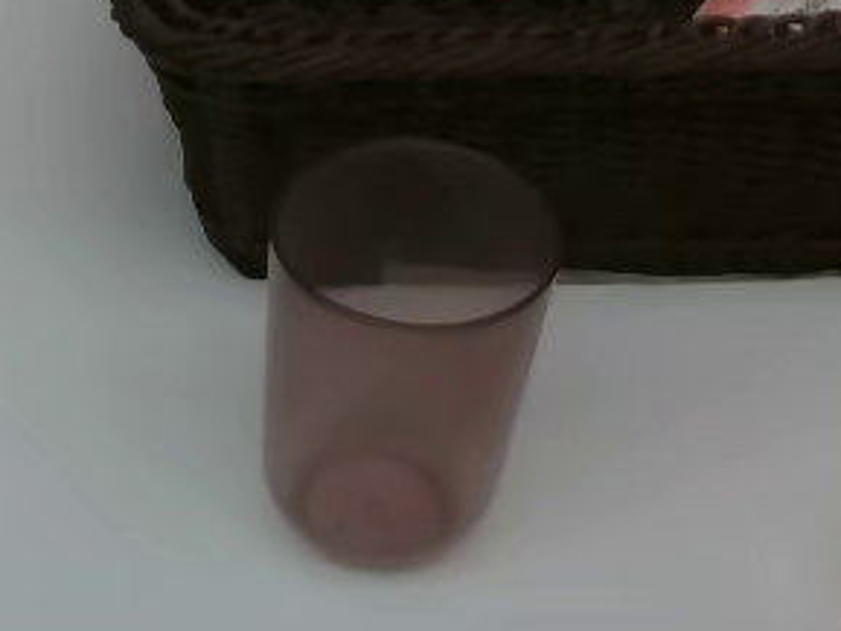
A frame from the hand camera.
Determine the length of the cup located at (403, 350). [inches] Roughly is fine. Roughly 4in.
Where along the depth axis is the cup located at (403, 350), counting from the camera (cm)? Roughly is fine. Somewhere near 40cm.
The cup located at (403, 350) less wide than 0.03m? nope
